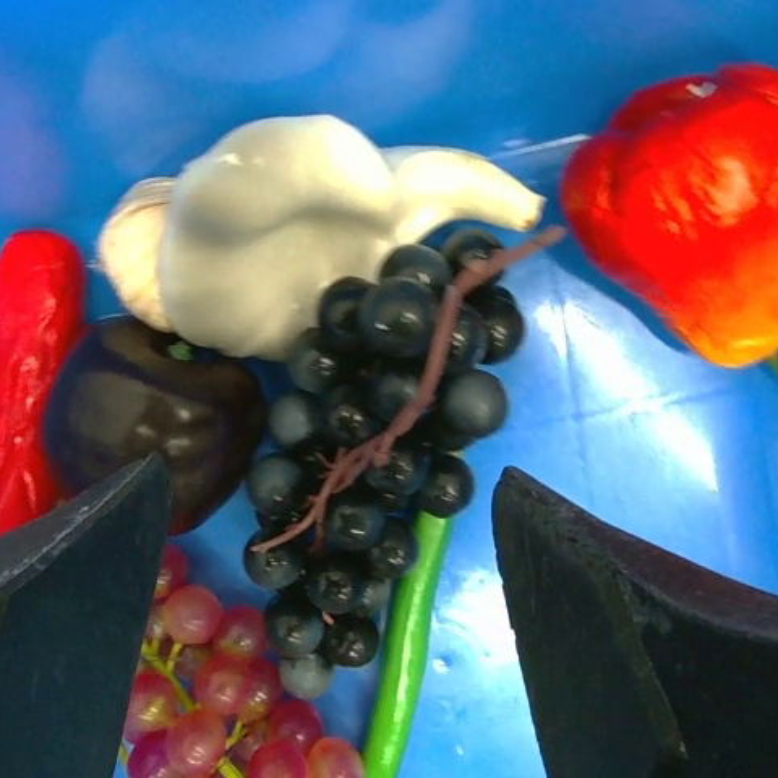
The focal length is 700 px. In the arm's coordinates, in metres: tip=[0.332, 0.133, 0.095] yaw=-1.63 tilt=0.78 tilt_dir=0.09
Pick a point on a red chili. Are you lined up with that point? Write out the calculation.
Red chili: pixel (18, 381)
Going straight down, the gripper lands at: (348, 454)
Error right in the picture ~ -0.101 m
Error up in the picture ~ 0.017 m
Picture right, in the arm's axes = (cos(yaw), sin(yaw)) = (cos(-1.63), sin(-1.63)) = (-0.059, -0.998)
Picture up, in the arm's axes = (-sin(yaw), cos(yaw)) = (0.998, -0.059)
Move = error right * picture right + error up * picture up = -0.101 * (-0.059, -0.998) + 0.017 * (0.998, -0.059) = (0.023, 0.100) m
New position = tip + move = (0.332, 0.133) + (0.023, 0.100) = (0.355, 0.233) m
Length of the move = sqrt(0.023**2 + 0.100**2) = 0.103 m
Lined up (within 0.02 m)? 0.103 >= 0.02, so no
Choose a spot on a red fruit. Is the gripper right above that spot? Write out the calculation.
Red fruit: pixel (707, 203)
Going straight down, the gripper lands at: (348, 454)
Error right in the picture ~ 0.083 m
Error up in the picture ~ 0.060 m
Picture right, in the arm's axes = (cos(yaw), sin(yaw)) = (cos(-1.63), sin(-1.63)) = (-0.059, -0.998)
Picture up, in the arm's axes = (-sin(yaw), cos(yaw)) = (0.998, -0.059)
Move = error right * picture right + error up * picture up = 0.083 * (-0.059, -0.998) + 0.060 * (0.998, -0.059) = (0.055, -0.086) m
New position = tip + move = (0.332, 0.133) + (0.055, -0.086) = (0.387, 0.047) m
Length of the move = sqrt(0.055**2 + (-0.086)**2) = 0.102 m
Lined up (within 0.02 m)? 0.102 >= 0.02, so no
